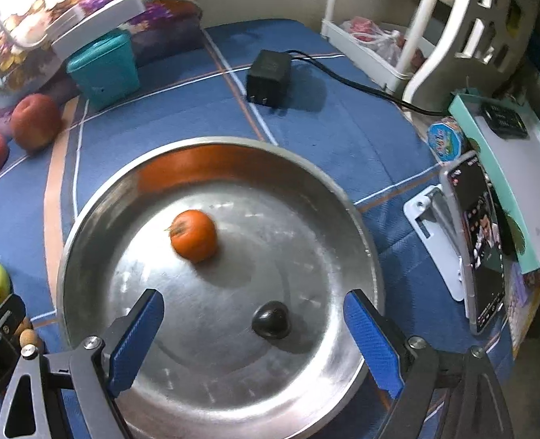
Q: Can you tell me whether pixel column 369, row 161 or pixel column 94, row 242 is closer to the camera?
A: Pixel column 94, row 242
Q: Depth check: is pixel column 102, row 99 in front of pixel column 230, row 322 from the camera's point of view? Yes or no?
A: No
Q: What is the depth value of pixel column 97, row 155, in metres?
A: 0.206 meters
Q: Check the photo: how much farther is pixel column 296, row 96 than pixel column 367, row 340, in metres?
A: 0.174 meters
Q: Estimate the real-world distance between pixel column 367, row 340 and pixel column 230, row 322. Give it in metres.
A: 0.107 meters
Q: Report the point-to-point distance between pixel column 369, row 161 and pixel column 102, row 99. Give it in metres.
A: 0.319 meters
